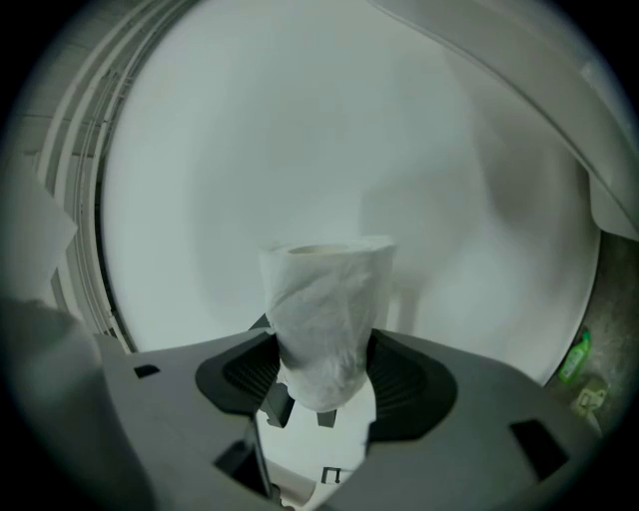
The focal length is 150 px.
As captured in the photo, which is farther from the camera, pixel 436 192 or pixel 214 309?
pixel 214 309

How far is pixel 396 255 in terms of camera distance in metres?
0.163

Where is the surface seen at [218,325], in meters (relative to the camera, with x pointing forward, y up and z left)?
(0.237, -0.138, 0.196)

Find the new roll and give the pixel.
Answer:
(327,314)

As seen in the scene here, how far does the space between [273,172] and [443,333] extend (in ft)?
1.057

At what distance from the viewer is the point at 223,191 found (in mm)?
185

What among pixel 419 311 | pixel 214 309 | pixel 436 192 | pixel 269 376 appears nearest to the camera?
pixel 269 376

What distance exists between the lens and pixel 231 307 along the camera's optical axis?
0.722 ft

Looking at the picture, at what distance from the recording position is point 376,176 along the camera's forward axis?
0.149m

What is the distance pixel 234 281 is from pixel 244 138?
0.688 feet

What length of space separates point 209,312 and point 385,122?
0.404 meters

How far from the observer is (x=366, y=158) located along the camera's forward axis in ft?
0.480

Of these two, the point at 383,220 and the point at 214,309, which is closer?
the point at 383,220

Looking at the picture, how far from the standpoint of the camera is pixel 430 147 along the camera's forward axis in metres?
0.130

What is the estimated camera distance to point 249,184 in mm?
176

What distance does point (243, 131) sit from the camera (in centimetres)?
16.3

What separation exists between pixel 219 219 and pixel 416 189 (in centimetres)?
26.3

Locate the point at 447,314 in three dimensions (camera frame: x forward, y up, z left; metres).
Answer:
(0.162, -0.085, -0.175)
